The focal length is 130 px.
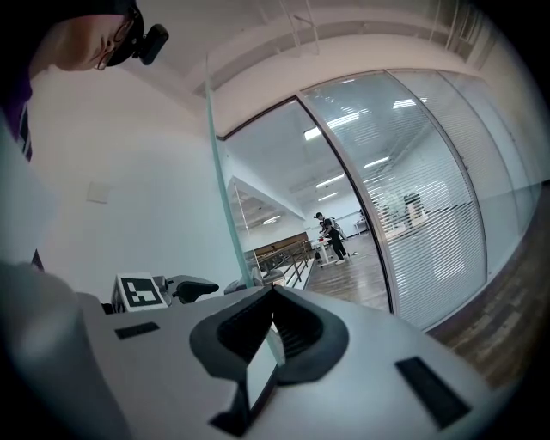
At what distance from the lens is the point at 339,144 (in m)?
0.819

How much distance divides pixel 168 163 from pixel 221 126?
871 mm

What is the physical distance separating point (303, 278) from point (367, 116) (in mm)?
3118

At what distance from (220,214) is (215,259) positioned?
13.81 inches

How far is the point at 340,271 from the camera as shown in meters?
2.666

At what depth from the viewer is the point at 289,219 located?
2.792m

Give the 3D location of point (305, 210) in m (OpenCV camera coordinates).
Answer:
(0.708, -0.213, 3.023)

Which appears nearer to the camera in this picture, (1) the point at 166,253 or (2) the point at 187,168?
(1) the point at 166,253

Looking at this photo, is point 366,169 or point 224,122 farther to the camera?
point 224,122

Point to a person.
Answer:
(331,236)

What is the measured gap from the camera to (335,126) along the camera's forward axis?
0.839 meters

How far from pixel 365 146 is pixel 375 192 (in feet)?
1.172

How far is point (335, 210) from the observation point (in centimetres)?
295.1

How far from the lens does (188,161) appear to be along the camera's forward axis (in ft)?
2.602

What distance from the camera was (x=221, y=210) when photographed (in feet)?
3.208

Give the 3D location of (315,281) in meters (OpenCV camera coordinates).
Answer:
(0.918, 1.405, 2.738)

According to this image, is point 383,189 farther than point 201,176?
No

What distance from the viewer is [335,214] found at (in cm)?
294.3
